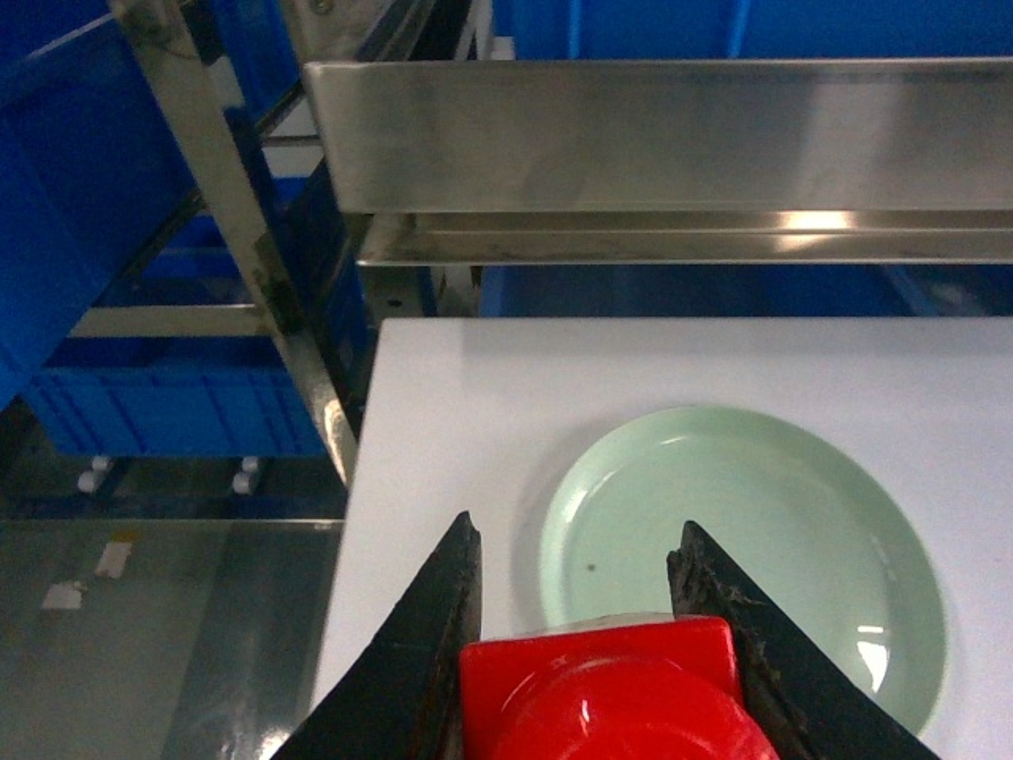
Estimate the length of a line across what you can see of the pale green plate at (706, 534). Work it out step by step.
True size ≈ 18.4 cm
Endpoints: (558, 490), (940, 603)
Apparent size = √((940 − 558)² + (603 − 490)²) = 398 px
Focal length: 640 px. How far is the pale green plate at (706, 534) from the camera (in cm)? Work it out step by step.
Distance from the camera = focal length × true size / apparent size = 640 × 18.4 / 398 = 29.6 cm
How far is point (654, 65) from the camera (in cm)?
26.1
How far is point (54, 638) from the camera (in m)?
1.04
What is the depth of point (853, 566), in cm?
30.3
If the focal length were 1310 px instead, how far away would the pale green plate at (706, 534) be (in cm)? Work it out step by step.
Distance from the camera = focal length × true size / apparent size = 1310 × 18.4 / 398 = 60.6 cm
